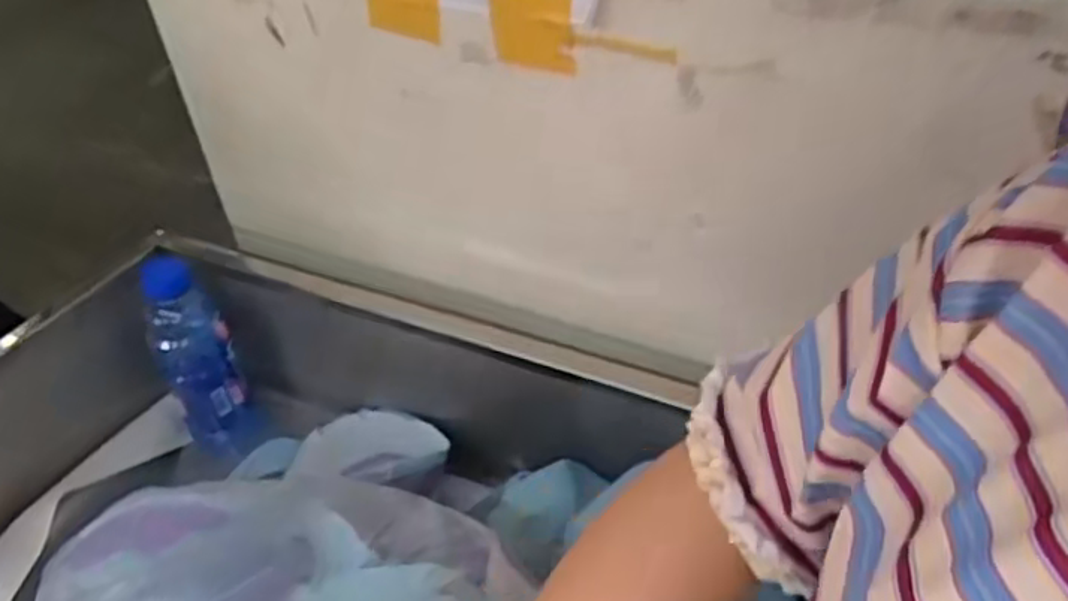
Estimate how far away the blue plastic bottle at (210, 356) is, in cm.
85.0
